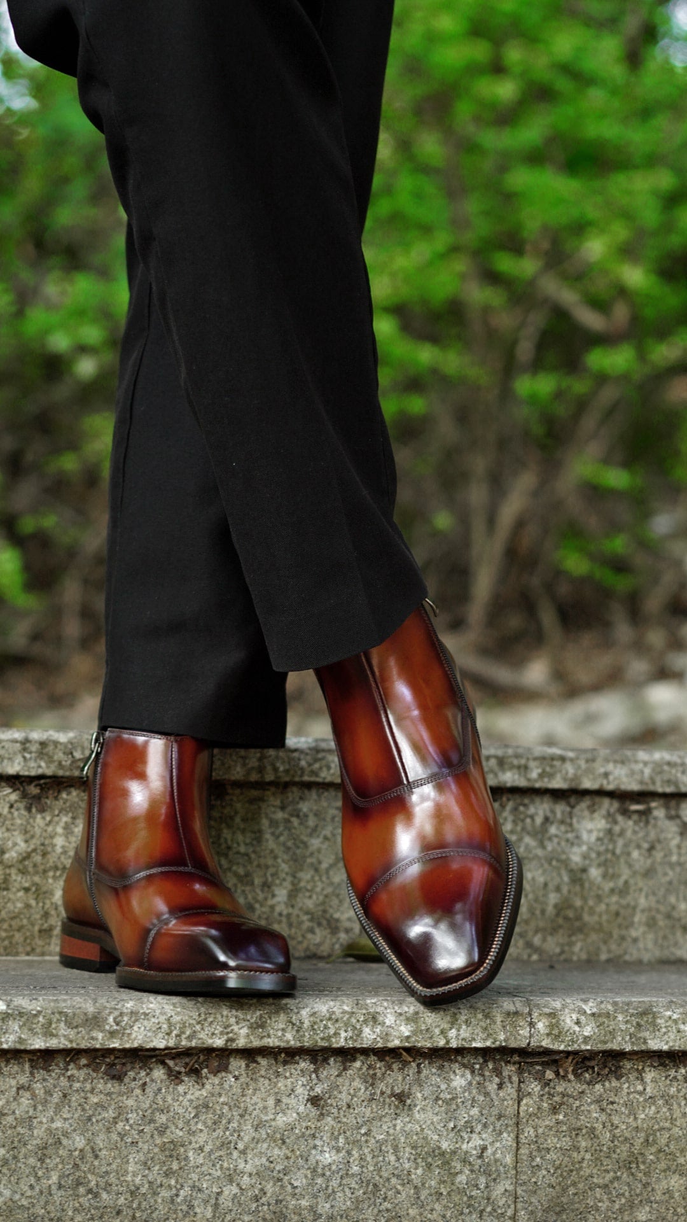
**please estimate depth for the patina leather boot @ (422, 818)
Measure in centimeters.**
117.5cm

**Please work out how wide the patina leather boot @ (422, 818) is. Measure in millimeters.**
113mm

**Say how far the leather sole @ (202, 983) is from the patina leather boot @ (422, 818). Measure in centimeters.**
20.1cm

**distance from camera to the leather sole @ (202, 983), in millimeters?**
1142mm

